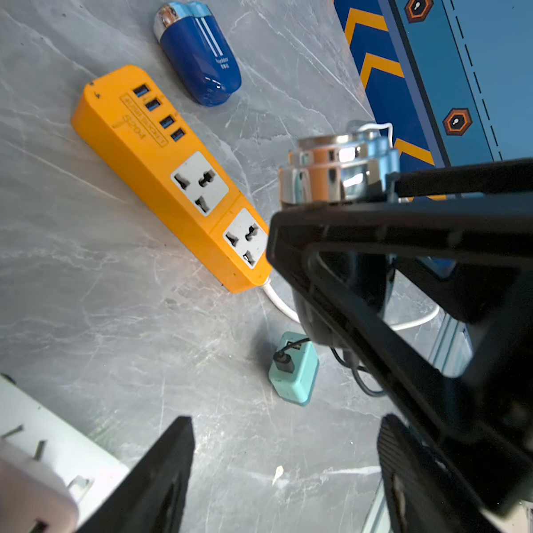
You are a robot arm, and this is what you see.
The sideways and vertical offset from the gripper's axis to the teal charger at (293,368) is 0.1 inches to the right and 3.7 inches down.
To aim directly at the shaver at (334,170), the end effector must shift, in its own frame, up.
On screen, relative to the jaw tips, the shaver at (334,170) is higher.
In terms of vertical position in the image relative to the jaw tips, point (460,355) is further up.
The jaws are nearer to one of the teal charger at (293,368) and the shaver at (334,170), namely the shaver.
